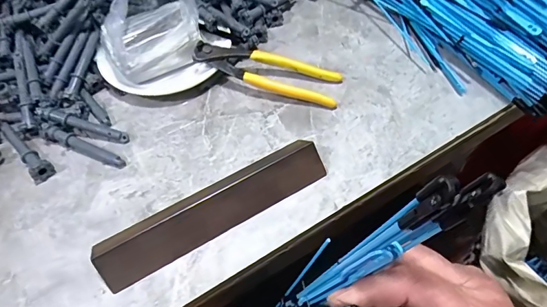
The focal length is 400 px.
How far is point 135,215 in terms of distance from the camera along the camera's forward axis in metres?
0.375

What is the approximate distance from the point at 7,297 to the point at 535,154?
2.287 feet

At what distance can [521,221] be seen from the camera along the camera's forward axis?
0.564 meters

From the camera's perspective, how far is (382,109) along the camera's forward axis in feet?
1.425

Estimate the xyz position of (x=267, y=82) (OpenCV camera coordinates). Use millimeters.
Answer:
(-6, -78, 438)

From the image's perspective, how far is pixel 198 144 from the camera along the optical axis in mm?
417

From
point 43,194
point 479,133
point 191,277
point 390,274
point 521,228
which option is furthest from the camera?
point 521,228

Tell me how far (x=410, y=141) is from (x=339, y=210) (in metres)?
0.109

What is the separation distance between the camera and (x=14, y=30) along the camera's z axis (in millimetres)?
469

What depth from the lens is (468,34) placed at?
1.442 ft

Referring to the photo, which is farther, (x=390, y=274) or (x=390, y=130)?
(x=390, y=130)

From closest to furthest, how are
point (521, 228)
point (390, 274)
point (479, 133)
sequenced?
point (390, 274) < point (479, 133) < point (521, 228)

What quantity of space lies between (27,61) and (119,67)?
4.44 inches

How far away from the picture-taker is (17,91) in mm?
438

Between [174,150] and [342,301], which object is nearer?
[342,301]

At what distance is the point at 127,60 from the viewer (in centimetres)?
42.6

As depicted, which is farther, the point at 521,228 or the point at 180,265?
the point at 521,228

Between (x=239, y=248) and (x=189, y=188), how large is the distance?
0.263ft

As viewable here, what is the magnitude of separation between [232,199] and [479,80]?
0.311 meters

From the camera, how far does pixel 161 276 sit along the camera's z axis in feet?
1.130

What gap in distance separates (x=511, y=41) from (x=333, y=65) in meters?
0.189

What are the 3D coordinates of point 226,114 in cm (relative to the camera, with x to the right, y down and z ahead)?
(-5.1, -4.3, 43.9)

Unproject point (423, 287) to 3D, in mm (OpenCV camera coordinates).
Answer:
(75, 67, 200)
